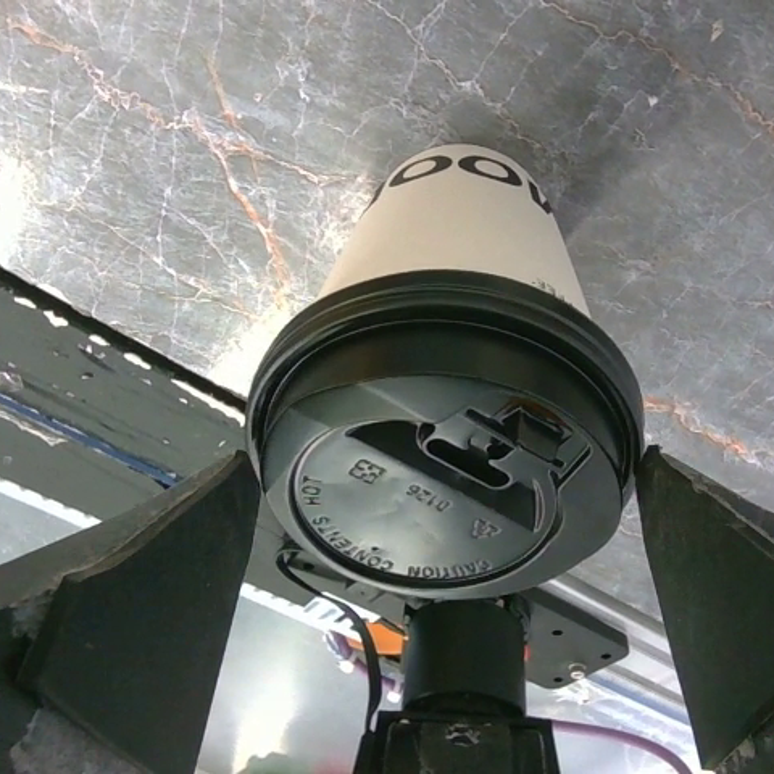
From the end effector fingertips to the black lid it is twenty-four millimetres.
